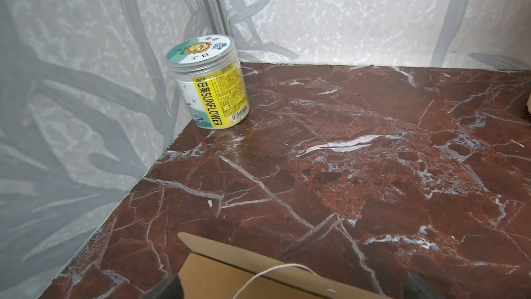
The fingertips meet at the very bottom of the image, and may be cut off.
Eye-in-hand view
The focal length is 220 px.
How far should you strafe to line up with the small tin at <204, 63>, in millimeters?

92 mm to the left.

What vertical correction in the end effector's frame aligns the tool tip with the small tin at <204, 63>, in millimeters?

67 mm up.

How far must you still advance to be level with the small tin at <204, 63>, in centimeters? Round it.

20 cm.

